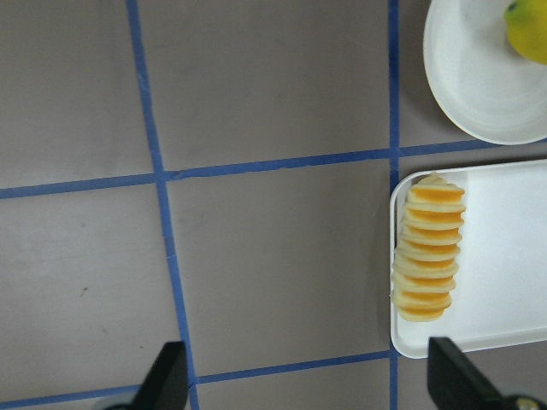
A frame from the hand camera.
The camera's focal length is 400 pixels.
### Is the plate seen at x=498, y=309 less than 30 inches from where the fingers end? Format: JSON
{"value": true}

